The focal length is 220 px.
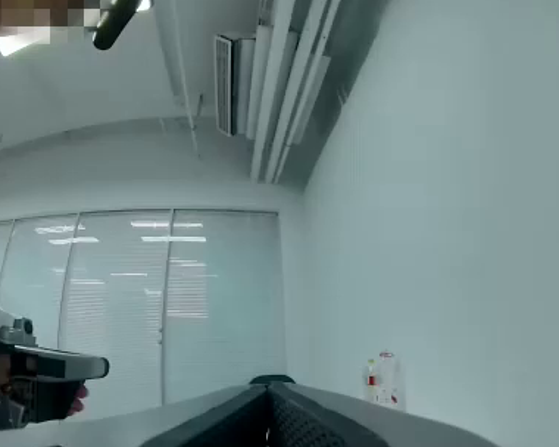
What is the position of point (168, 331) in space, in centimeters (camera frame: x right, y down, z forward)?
(-98.7, 91.4, 165.7)

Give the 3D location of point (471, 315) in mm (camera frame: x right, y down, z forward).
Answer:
(598, 249, 522)

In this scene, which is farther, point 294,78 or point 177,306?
point 177,306

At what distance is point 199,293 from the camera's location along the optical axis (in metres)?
1.871

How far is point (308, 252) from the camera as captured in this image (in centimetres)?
218.8

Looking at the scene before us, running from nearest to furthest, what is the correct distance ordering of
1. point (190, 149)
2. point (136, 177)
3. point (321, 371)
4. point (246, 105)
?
point (321, 371) → point (246, 105) → point (136, 177) → point (190, 149)

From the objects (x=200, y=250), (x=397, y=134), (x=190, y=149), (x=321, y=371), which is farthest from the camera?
(x=190, y=149)

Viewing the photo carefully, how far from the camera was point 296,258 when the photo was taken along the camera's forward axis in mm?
2168

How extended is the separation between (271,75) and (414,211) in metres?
1.311

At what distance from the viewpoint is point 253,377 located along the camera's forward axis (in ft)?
5.214

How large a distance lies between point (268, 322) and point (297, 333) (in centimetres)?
28.6

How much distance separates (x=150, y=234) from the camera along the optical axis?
2059mm

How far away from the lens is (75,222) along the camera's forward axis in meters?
1.970

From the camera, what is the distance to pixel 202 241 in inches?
83.30

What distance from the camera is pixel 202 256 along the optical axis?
6.706 ft

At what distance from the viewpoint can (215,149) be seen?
8.724 feet

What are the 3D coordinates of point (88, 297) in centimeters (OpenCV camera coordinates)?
(-185.4, 62.4, 165.8)

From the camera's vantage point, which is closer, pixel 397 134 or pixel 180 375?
pixel 397 134

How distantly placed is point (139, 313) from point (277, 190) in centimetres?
189.6

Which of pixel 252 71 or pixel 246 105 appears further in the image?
pixel 246 105

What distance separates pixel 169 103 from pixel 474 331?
302.8cm

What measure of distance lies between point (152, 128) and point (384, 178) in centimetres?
289.8

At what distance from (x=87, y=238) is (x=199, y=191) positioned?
1.314 m
